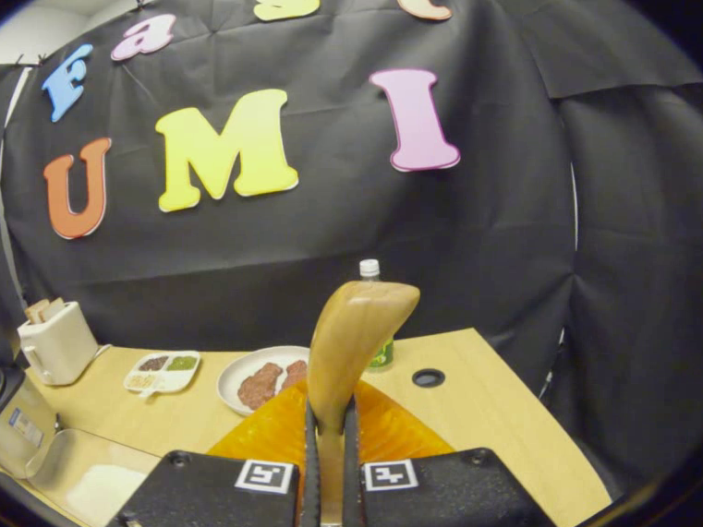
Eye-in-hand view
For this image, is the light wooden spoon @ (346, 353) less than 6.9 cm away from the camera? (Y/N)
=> N.
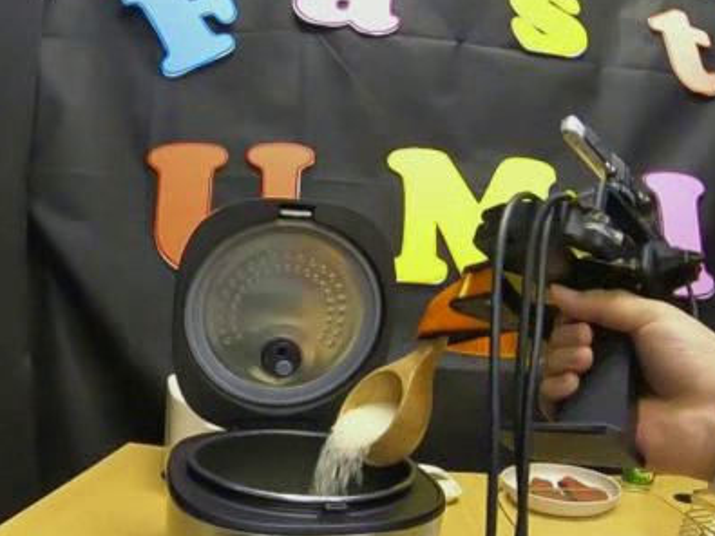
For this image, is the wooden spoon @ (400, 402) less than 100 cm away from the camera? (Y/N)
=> Y.
